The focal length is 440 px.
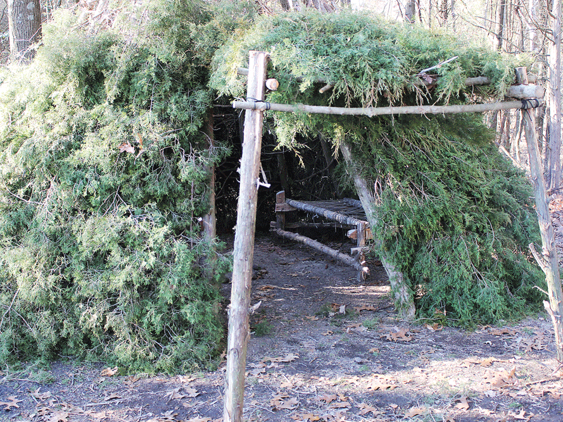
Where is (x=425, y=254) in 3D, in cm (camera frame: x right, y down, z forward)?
(179, 54, 548)

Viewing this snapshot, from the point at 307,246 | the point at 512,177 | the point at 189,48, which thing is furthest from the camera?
the point at 307,246

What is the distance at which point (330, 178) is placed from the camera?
31.5 feet

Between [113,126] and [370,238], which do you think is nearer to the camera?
[113,126]

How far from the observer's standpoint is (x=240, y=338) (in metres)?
3.23

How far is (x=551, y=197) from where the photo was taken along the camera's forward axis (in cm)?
1272

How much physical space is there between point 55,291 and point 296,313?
3.08 metres

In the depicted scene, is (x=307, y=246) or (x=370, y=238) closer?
(x=370, y=238)

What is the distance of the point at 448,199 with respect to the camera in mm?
5341

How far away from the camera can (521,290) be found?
5.70 metres

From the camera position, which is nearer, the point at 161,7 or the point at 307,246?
the point at 161,7

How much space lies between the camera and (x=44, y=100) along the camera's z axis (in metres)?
4.85

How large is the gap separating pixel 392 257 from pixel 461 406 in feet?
6.66

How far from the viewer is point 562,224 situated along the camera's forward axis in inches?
409

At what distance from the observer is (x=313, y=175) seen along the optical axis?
10.0 metres

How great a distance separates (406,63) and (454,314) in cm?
325

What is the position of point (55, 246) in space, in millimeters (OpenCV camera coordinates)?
(-2404, 377, 4610)

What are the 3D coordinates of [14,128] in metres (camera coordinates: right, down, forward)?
(-3.04, -0.94, 4.93)

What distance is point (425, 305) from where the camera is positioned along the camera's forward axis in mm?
5599

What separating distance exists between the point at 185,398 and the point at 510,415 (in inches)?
108

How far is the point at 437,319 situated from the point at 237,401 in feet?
10.5

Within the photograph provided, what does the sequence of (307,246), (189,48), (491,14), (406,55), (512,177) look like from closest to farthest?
(406,55) → (189,48) → (512,177) → (307,246) → (491,14)

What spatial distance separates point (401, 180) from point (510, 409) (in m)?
2.71
